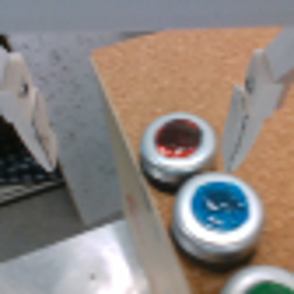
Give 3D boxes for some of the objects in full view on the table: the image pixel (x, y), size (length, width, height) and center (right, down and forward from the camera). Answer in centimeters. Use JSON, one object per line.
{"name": "blue silver round button", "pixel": [218, 218], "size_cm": [6.4, 6.2, 4.2], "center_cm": [5.3, 5.9, 28.5]}
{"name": "blue silver round button", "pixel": [173, 148], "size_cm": [6.7, 6.0, 4.0], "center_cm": [2.9, 0.7, 33.1]}

